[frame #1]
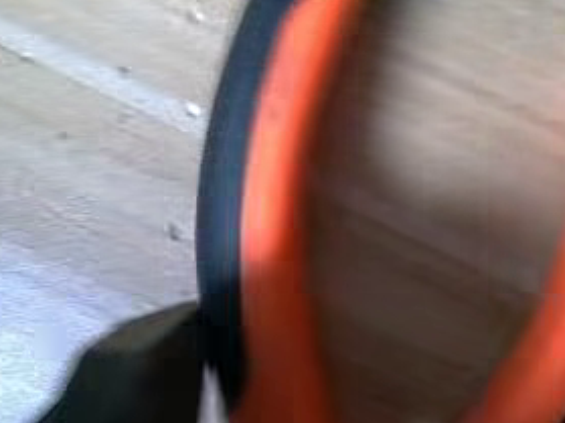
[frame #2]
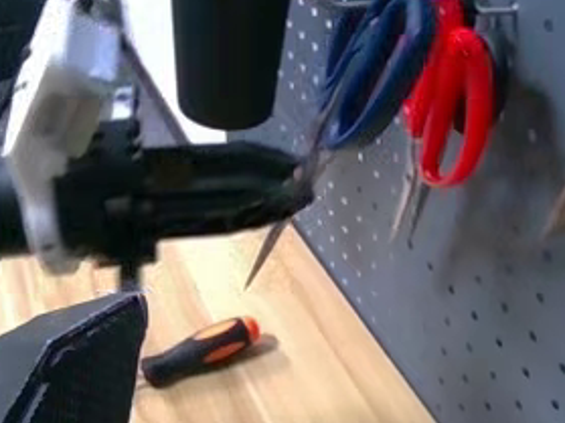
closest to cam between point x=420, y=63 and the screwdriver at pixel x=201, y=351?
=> Point x=420, y=63
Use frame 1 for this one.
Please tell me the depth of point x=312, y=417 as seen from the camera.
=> 96 mm
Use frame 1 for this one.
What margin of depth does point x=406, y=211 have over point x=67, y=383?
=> 28 mm
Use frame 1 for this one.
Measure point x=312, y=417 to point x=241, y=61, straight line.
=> 45 mm
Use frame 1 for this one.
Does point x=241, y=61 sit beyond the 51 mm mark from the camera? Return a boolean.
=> True
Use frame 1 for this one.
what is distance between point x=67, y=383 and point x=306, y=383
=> 30 mm
